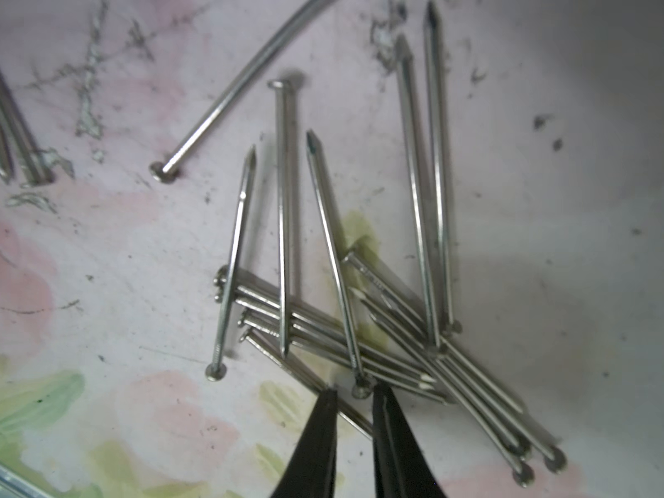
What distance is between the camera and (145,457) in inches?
5.60

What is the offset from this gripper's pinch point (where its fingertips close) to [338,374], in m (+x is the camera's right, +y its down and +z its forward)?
(-0.005, -0.008, 0.002)

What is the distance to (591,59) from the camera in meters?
0.054

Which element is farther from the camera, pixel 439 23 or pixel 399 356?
pixel 399 356

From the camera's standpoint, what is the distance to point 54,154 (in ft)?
0.314

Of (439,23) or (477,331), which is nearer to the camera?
(439,23)

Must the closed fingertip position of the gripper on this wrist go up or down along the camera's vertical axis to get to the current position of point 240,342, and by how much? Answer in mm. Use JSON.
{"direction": "up", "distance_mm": 18}

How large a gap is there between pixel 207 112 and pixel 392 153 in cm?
5.1

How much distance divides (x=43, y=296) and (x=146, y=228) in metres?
0.063

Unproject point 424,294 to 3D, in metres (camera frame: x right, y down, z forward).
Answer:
(0.027, 0.012, 0.080)

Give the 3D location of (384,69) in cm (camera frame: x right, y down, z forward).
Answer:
(1.3, -4.0, 6.4)

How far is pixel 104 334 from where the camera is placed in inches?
4.69

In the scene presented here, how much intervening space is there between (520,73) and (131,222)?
11.8cm

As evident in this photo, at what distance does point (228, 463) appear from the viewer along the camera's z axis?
129 mm

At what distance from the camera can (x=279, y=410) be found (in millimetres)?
110

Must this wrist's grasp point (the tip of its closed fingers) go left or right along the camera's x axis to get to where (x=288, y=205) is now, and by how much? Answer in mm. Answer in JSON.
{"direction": "left", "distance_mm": 20}

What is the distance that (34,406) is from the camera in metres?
0.148

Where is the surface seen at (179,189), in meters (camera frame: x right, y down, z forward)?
(-0.046, -0.017, 0.089)

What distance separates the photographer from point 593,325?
0.235ft

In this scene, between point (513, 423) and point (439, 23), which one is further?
point (513, 423)

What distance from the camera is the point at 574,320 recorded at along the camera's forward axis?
7.2cm

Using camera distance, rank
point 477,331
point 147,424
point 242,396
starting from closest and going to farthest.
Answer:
point 477,331 < point 242,396 < point 147,424

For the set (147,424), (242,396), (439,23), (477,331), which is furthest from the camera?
(147,424)

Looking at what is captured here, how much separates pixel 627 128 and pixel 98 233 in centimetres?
15.4

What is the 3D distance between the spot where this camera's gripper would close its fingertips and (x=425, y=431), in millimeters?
28

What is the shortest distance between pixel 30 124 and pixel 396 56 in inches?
4.48

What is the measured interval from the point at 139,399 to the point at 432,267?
134 mm
